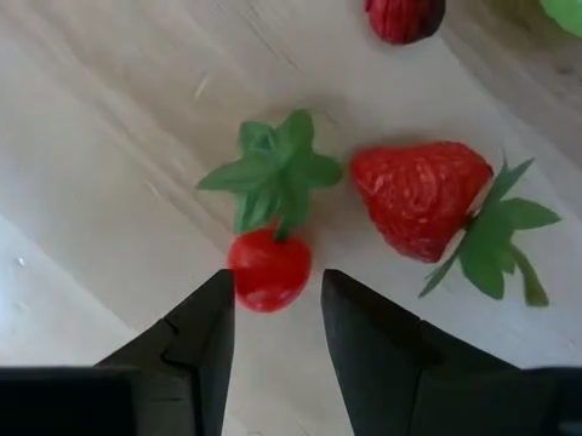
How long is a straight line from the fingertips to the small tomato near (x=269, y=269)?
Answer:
0.8 cm.
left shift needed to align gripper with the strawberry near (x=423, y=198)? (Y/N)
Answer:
N.
